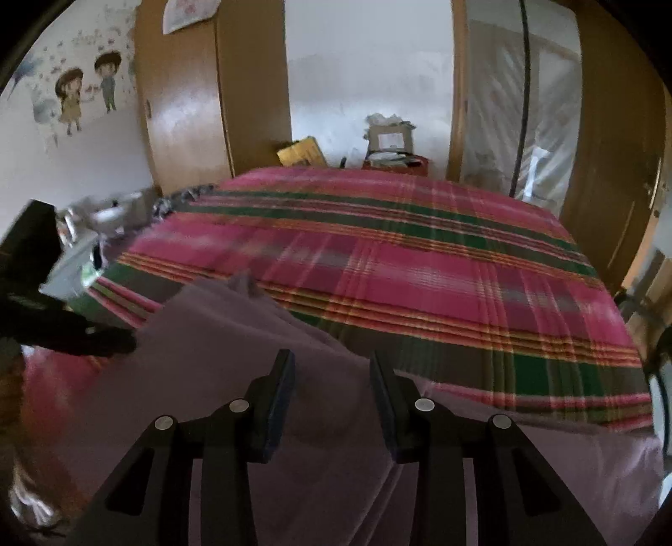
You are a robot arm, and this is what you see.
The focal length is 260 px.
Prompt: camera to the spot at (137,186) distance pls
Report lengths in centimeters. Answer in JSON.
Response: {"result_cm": 123.7}

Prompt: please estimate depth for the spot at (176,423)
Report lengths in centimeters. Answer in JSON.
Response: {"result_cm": 6.5}

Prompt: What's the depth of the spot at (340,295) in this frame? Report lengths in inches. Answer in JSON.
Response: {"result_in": 9.3}

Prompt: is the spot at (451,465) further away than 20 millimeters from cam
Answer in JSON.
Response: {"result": true}

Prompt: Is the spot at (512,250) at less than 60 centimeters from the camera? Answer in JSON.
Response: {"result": true}

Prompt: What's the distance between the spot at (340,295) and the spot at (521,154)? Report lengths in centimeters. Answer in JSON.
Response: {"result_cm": 165.9}

